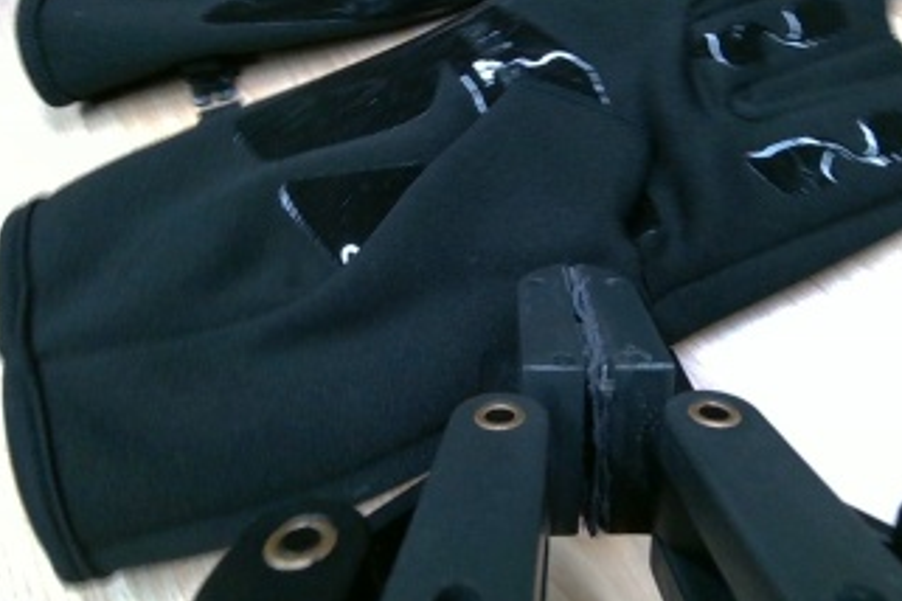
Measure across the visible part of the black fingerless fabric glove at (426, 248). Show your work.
True span ≈ 19.5 cm
Edge pixels: (10, 424), (901, 49)
Apparent span = √((901 - 10)² + (424 - 49)²) = 967 px
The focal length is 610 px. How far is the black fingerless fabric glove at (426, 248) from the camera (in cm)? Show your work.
Distance from the camera = focal length × true span / apparent span = 610 × 19.5 / 967 = 12.3 cm
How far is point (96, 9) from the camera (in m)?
0.16
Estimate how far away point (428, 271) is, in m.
0.11
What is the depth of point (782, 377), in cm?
11.0
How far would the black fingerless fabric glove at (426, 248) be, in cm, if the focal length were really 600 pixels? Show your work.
Distance from the camera = focal length × true span / apparent span = 600 × 19.5 / 967 = 12.1 cm
